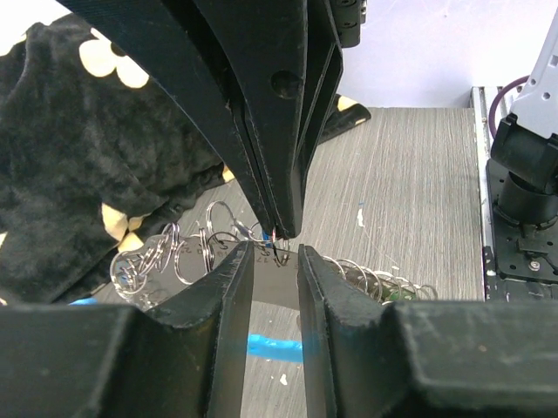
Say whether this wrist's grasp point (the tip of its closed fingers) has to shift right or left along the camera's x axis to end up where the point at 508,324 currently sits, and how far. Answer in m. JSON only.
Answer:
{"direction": "right", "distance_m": 0.025}

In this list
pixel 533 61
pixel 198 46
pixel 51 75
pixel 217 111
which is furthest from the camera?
pixel 533 61

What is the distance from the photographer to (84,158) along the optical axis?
424mm

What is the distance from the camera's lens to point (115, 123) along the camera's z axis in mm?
435

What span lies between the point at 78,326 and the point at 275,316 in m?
0.391

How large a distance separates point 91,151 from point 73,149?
20 millimetres

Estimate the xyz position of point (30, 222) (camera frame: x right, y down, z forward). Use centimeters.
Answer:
(-30.3, 1.5, 41.2)

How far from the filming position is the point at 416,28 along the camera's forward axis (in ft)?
1.946

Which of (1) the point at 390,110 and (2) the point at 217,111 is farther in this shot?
(1) the point at 390,110

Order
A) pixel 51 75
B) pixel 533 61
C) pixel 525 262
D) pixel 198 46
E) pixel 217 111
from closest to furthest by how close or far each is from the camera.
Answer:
pixel 198 46 → pixel 217 111 → pixel 525 262 → pixel 51 75 → pixel 533 61

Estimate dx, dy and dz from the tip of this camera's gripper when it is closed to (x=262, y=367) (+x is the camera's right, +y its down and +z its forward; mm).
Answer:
(-15, 154, 219)

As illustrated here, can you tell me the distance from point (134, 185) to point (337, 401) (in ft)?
1.474

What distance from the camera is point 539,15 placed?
1.748 feet

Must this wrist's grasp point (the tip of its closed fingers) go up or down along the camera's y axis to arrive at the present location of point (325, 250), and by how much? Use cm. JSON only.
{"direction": "down", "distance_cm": 3.6}

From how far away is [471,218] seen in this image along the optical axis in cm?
44.5

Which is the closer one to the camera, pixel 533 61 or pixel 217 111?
pixel 217 111

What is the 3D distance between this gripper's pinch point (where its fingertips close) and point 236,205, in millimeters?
404

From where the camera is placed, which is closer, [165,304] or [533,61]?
[165,304]

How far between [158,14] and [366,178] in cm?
49.0

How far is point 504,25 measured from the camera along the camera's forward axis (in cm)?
55.5

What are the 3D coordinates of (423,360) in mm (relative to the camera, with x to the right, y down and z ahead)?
(13, 14, 31)

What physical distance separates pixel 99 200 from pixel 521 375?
48.8 centimetres

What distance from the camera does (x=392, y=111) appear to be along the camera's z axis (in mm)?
636

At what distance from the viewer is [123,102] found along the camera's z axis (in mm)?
438

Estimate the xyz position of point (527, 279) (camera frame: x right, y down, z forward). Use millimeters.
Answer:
(273, 76, 373)

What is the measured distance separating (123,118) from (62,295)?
25.1cm

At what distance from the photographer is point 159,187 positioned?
1.668 feet
